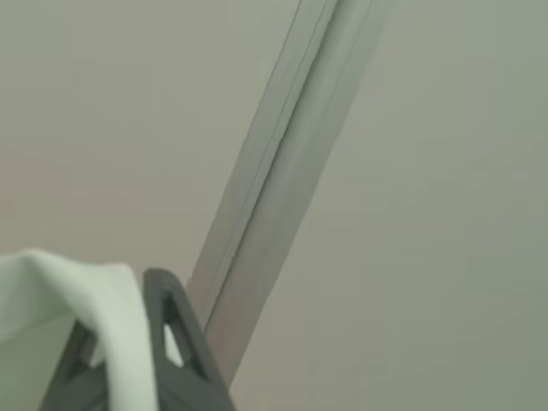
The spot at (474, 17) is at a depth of 19 inches.
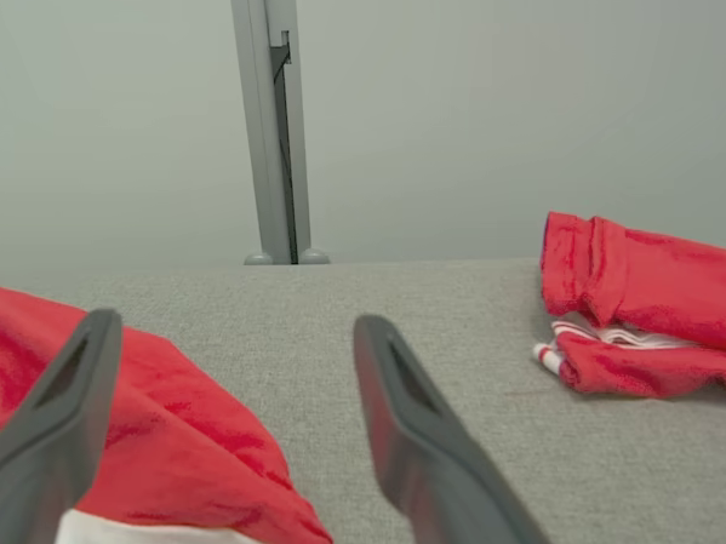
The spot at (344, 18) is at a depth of 25 inches.
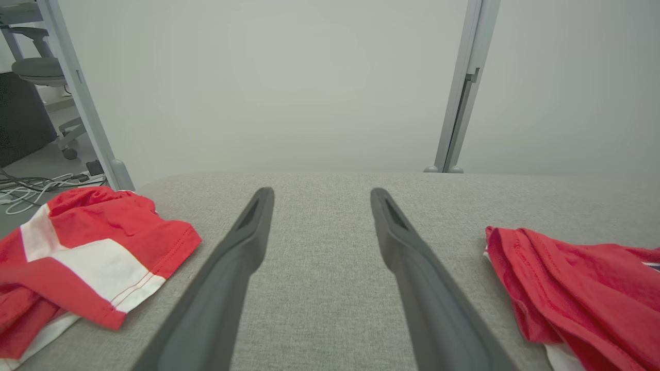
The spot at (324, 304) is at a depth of 8 inches.
